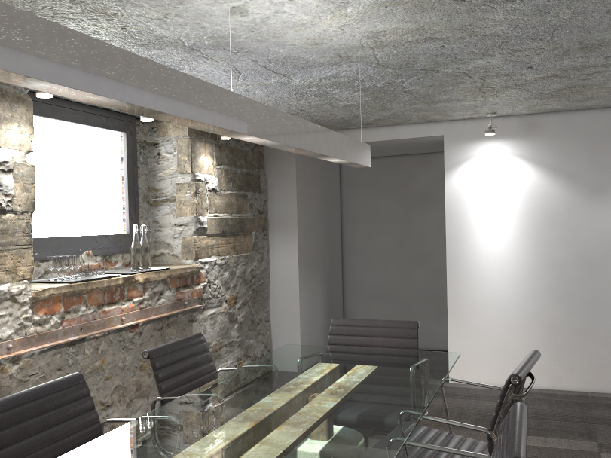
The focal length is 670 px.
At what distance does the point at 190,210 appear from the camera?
4.81 metres

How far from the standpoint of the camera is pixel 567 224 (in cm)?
522

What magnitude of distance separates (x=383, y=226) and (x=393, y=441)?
5187 mm

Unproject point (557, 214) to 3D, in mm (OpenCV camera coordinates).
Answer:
(1933, -112, 5244)

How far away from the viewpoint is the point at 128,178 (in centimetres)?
463

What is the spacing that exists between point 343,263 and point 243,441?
530 centimetres

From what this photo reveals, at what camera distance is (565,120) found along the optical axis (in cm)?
521

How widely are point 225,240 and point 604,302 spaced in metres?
2.92

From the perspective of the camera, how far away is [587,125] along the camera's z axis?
5163 millimetres

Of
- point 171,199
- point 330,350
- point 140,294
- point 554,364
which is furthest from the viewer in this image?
point 554,364

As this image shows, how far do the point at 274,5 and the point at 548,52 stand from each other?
155 centimetres

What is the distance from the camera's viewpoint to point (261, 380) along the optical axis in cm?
277

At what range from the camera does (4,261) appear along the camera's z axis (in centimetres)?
306

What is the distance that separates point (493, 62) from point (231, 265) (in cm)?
265

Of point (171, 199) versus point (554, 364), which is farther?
point (554, 364)

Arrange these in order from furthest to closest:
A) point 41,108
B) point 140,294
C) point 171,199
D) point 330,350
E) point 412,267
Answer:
point 412,267 > point 171,199 > point 140,294 > point 41,108 > point 330,350

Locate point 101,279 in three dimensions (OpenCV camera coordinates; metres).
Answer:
(-1.16, 0.28, 3.73)

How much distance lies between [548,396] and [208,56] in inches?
143

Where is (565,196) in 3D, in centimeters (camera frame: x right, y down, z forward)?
(199, -25, 522)

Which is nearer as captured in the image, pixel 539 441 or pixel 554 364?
pixel 539 441

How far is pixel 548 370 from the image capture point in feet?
17.3

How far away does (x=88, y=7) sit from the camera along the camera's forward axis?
236cm

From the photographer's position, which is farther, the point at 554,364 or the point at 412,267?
the point at 412,267
